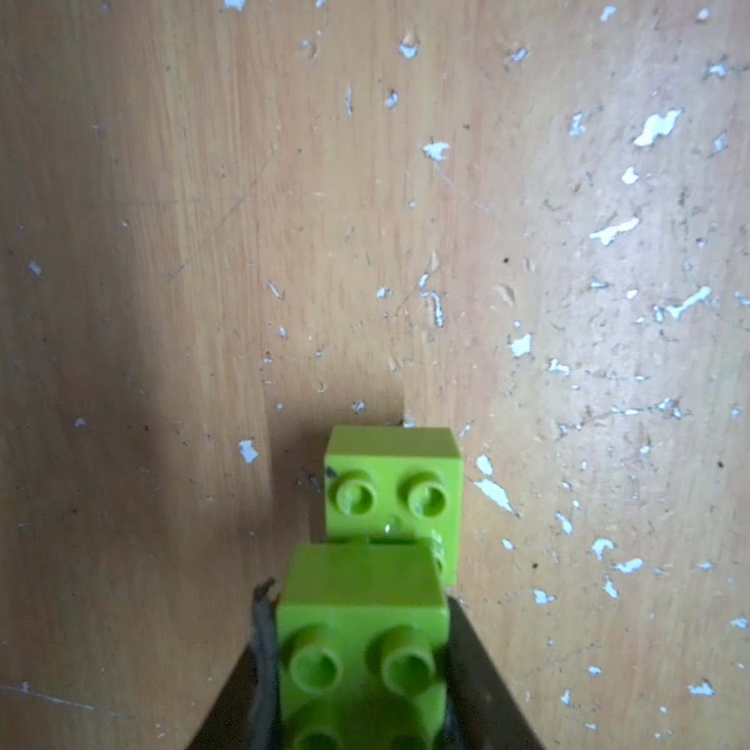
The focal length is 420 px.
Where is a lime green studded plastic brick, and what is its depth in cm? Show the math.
Location: (363, 610)
Endpoints: (279, 645), (445, 645)
Apparent size = 445 - 279 = 166 px
Physical size ≈ 2.9 cm
Depth = focal length · physical size / apparent size = 420 · 2.9 / 166 = 7.3 cm
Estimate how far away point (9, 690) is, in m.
0.168
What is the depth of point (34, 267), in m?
0.126
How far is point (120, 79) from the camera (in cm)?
11.3
